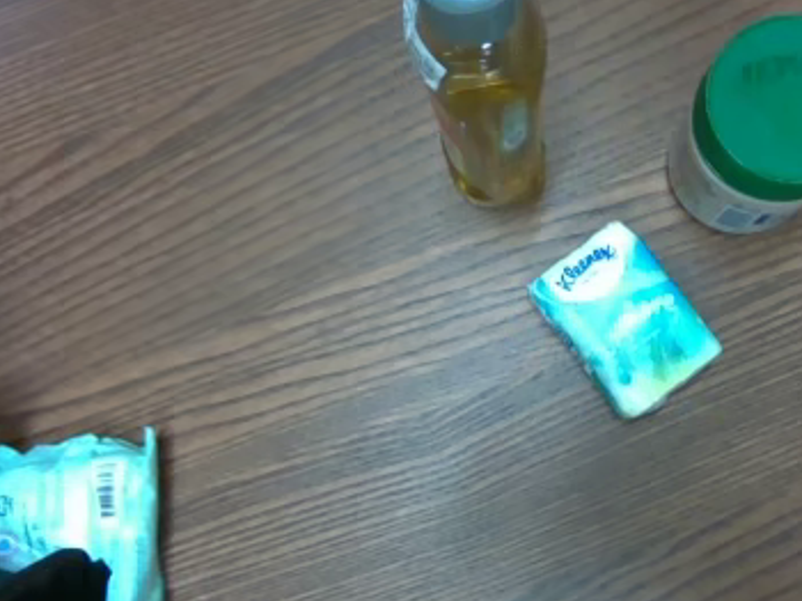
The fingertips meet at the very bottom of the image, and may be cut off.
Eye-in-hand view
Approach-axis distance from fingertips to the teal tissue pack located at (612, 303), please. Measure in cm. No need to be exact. 22 cm along the approach axis.
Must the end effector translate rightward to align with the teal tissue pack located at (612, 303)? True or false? true
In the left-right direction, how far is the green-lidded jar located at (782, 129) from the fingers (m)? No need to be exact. It's 0.10 m right.
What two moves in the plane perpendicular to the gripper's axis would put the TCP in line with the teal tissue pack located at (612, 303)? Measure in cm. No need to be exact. It's 5 cm right and 6 cm down in the gripper's frame.
